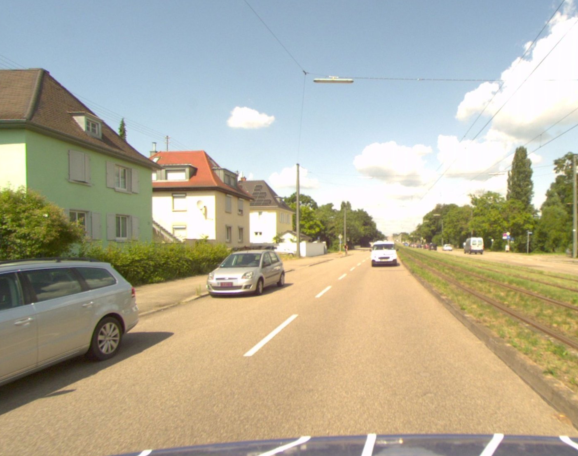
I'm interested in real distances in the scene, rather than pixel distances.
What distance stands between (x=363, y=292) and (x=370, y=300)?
178cm

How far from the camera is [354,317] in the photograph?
28.0 ft

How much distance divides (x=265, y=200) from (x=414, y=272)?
4100cm

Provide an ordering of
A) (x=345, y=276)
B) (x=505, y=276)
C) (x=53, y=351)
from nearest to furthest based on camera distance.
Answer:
(x=53, y=351) < (x=505, y=276) < (x=345, y=276)

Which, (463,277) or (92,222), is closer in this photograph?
(463,277)

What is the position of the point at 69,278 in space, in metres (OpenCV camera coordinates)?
(-2.84, 0.71, 5.88)

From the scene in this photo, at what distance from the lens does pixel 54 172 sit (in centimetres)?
2083

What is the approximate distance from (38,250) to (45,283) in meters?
7.77

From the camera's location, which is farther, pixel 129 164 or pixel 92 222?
pixel 129 164

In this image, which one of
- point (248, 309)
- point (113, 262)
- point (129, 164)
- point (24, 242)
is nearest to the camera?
point (248, 309)

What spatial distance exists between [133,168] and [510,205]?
60767mm

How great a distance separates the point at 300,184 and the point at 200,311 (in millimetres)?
34149

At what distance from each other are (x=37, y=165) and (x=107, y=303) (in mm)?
16445

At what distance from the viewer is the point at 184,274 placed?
19589 mm

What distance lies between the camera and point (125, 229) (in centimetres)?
2580

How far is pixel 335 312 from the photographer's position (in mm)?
9340

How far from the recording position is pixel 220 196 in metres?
38.4

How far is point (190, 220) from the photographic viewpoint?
38016 mm

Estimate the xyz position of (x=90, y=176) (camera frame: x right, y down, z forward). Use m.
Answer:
(-9.95, -2.63, 22.97)

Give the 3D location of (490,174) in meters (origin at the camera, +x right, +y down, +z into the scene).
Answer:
(21.29, -5.76, 36.00)

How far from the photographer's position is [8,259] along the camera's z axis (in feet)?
40.6

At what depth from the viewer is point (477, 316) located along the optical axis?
683 centimetres

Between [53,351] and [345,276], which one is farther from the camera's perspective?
[345,276]
